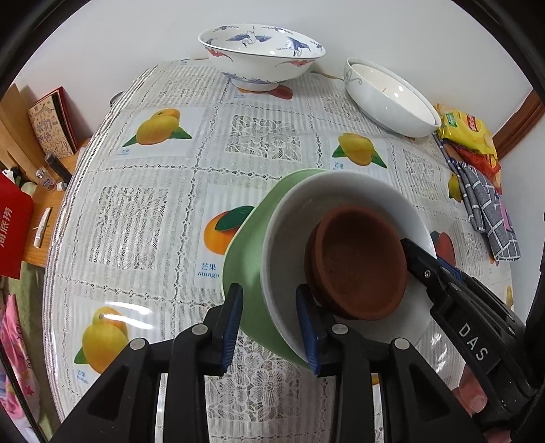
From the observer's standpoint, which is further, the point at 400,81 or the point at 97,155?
the point at 400,81

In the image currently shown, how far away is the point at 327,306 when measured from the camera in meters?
0.104

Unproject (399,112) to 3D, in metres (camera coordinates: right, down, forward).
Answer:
(0.180, -0.172, 0.210)

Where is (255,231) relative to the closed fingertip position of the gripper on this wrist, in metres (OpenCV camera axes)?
(-0.008, -0.038, 0.007)

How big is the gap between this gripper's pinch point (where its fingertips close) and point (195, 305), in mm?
62

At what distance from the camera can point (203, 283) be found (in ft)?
0.514

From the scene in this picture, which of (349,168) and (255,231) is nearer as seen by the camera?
(255,231)

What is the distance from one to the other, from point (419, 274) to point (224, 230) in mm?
154

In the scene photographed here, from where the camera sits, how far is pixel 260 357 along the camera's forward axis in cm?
14.4

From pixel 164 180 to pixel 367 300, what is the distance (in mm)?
197

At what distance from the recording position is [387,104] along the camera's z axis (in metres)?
0.212

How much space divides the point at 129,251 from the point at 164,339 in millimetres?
80

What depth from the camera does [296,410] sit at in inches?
5.10

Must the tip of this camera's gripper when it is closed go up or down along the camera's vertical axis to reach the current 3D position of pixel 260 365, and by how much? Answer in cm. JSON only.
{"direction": "down", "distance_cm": 6.5}

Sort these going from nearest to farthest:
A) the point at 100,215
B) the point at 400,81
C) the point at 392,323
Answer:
the point at 392,323, the point at 100,215, the point at 400,81

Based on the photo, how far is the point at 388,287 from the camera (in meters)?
0.118

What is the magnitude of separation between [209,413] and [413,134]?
0.432 meters

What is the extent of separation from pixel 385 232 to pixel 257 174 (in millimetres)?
128

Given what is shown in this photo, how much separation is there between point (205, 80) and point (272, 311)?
33.1 cm

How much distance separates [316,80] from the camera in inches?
11.70

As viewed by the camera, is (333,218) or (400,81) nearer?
(333,218)

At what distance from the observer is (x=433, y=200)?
0.787 feet

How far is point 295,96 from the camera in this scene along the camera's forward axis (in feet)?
0.857

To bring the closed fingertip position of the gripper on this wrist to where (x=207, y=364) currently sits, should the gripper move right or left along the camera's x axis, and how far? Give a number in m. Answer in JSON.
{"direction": "left", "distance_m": 0.022}

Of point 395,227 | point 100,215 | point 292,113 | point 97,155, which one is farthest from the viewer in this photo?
point 292,113

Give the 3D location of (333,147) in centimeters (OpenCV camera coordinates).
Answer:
(7.6, -10.7, 22.5)

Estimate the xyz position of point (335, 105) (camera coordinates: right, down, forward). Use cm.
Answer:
(10.3, -20.6, 27.0)
